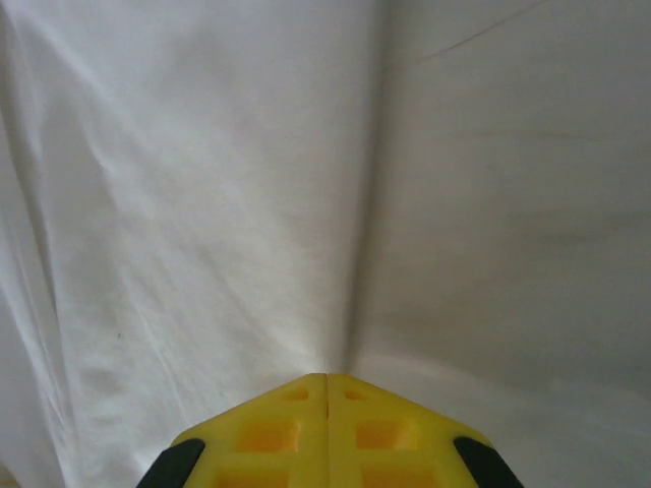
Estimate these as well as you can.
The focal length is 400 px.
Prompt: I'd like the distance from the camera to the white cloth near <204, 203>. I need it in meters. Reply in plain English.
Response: The z-distance from the camera to the white cloth near <204, 203> is 0.120 meters.

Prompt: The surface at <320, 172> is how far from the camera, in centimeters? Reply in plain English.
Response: The surface at <320, 172> is at a depth of 9.7 centimeters.

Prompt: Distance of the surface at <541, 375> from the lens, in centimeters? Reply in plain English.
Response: The distance between the lens and the surface at <541, 375> is 8.5 centimeters.

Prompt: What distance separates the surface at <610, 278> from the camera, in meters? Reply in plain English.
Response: The surface at <610, 278> lies at roughly 0.073 meters from the camera.

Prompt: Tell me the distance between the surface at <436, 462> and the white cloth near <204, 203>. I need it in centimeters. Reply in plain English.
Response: The white cloth near <204, 203> lies at a distance from the surface at <436, 462> of about 9.2 centimeters.

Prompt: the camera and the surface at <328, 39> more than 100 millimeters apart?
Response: Nope

